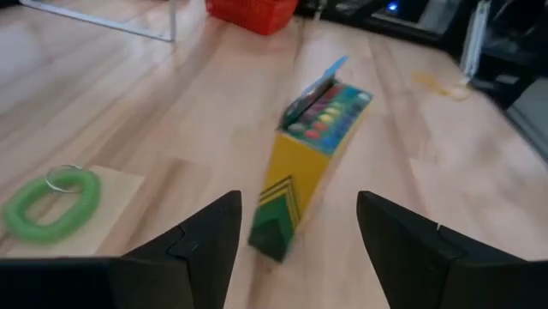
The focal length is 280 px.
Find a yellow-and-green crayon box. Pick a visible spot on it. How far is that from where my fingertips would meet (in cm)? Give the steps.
Where the fingertips would meet: pixel (302, 205), depth ≈ 11.0 cm
Yellow-and-green crayon box: pixel (322, 116), depth ≈ 13.5 cm
Ahead = object depth − fingertip depth = 13.5 − 11.0 = 2.5 cm
Right of the fingertips ≈ 1.2 cm
Down from the fingertips ≈ -3.9 cm
Total distance = √(ahead² + right² + down²) = √(2.5² + 1.2² + (-3.9)²) = 4.8 cm
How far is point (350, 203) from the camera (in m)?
0.230
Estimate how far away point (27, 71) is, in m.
0.278
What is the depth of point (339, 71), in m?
0.425
